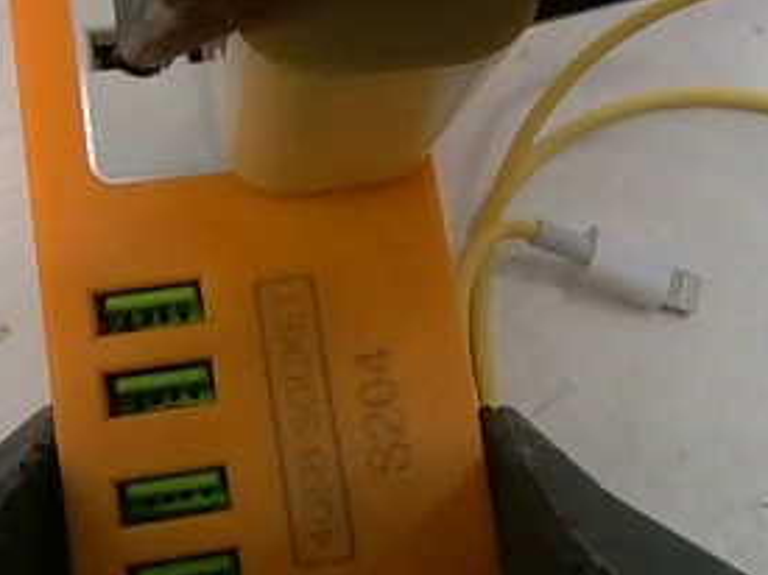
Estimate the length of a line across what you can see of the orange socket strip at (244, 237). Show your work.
True size ≈ 4.6 cm
Edge pixels: (39, 262), (438, 215)
Apparent size = √((438 − 39)² + (262 − 215)²) = 402 px
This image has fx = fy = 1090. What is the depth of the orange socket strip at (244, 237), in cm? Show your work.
Depth = focal length × true size ÷ apparent size = 1090 × 4.6 ÷ 402 = 12.5 cm
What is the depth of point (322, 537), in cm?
12.1
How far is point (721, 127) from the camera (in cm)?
18.7
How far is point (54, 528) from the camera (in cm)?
12.3
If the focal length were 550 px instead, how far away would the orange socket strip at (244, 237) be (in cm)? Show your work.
Depth = focal length × true size ÷ apparent size = 550 × 4.6 ÷ 402 = 6.3 cm
